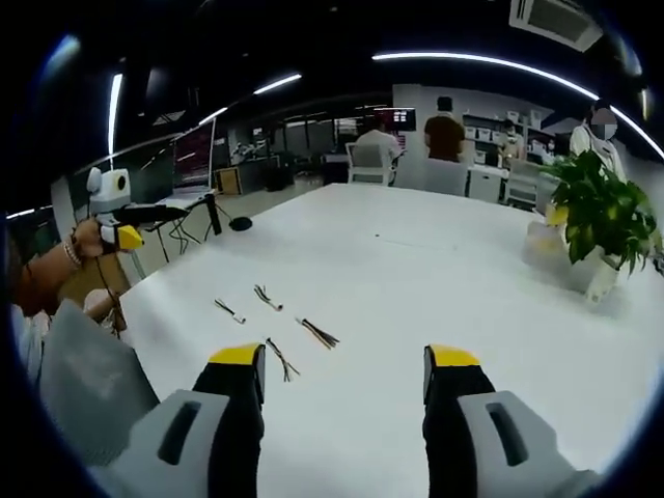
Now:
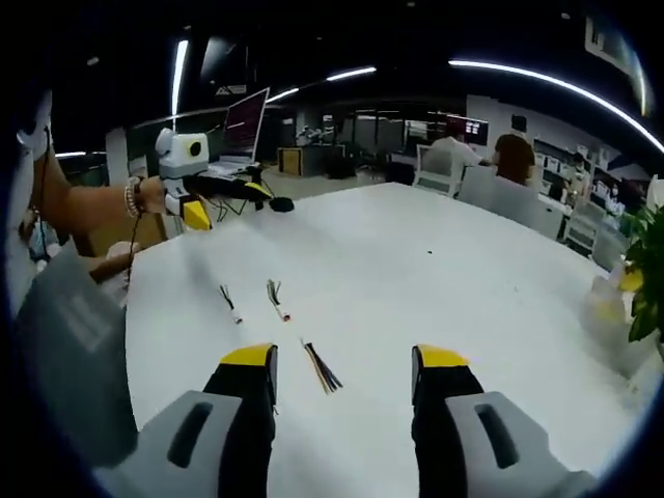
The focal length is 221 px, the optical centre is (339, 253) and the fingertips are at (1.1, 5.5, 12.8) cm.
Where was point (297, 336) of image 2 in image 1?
[293, 318]
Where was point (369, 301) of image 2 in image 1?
[340, 281]
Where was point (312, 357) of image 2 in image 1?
[310, 328]
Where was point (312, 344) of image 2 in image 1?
[306, 319]
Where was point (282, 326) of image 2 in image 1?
[278, 315]
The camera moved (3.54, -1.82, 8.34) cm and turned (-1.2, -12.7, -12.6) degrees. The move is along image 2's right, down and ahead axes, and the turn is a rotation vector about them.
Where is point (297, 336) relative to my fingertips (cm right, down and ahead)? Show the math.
Same point in image 1: (293, 318)
Lens distortion: small
Corrected for the turn = (293, 318) rotated by (1.2, 12.7, 12.6) degrees = (330, 305)
Parallax in x = 330 - 297 = 33 px
Pixels from centre = 330 - 339 = -9 px
Depth = (focal length · move right - pixels from centre · move ahead) / parallax = (221 · 3.54 - (-9) · 8.34) / 33 = (782.34 - (-75.06)) / 33 = 857.4 / 33 = 26.0 cm
Right of the camera ≈ -5.3 cm
Down from the camera ≈ 10.5 cm
From the fingertips = (right, down, depth) - fingertips = (-5.3, 10.5, 26.0) - (1.1, 5.5, 12.8) = (-6.4, 5.0, 13.2) cm
Between the fingers? no
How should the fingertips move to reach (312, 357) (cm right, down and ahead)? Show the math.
Same point in image 1: (310, 328)
Lens distortion: too large to triangulate
Depth by eye ≈ 23.6 cm
Right of the camera ≈ -3.1 cm
Down from the camera ≈ 12.2 cm
From the fingertips = (right, down, depth) - fingertips = (-3.1, 12.2, 23.6) - (1.1, 5.5, 12.8) = (-4.2, 6.7, 10.8) cm
Between the fingers? no
